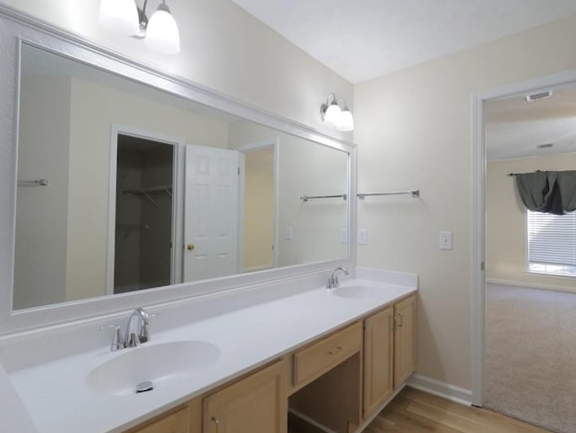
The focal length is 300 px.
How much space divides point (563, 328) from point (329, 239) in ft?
10.6

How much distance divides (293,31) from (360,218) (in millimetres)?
1499

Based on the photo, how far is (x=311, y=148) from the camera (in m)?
2.25

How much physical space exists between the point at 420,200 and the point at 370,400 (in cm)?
142

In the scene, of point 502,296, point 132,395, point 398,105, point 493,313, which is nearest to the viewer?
point 132,395

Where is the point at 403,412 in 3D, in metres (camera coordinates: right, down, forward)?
(0.76, 1.29, 1.94)

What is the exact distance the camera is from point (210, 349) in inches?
45.8

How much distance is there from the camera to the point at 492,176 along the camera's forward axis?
19.3 feet

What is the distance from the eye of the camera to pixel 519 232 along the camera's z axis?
223 inches

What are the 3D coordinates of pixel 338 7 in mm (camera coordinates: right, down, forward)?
(289, -1183, 1707)

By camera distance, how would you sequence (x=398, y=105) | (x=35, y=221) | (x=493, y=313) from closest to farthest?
(x=35, y=221)
(x=398, y=105)
(x=493, y=313)

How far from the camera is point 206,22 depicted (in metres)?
1.55

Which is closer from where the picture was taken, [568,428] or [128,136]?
[128,136]

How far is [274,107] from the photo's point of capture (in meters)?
1.91

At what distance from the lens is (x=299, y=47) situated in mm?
2091

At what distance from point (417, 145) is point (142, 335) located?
218 cm

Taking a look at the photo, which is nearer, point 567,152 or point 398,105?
point 398,105

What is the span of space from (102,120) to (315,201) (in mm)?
1484

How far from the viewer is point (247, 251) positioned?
1.78 m

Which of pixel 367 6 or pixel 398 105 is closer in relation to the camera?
pixel 367 6

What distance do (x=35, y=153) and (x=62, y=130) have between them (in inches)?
5.0

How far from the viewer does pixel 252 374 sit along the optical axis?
3.44 feet

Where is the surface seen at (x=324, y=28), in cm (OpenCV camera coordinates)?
(23, -118, 189)
